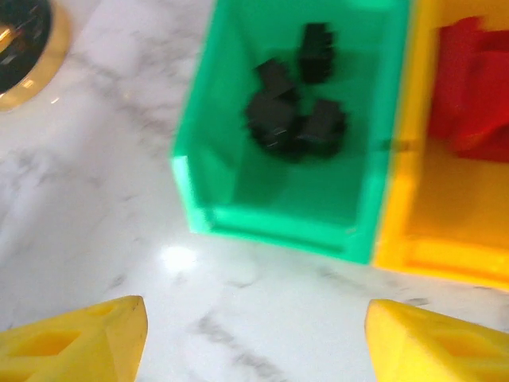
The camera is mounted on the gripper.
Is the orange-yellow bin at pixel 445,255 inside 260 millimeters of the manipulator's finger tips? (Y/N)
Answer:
Y
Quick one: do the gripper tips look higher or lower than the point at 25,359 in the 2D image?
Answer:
higher
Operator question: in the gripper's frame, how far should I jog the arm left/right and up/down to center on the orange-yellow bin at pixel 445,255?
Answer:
right: 99 millimeters, then down: 26 millimeters
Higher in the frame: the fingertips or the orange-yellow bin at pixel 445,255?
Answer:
the orange-yellow bin at pixel 445,255
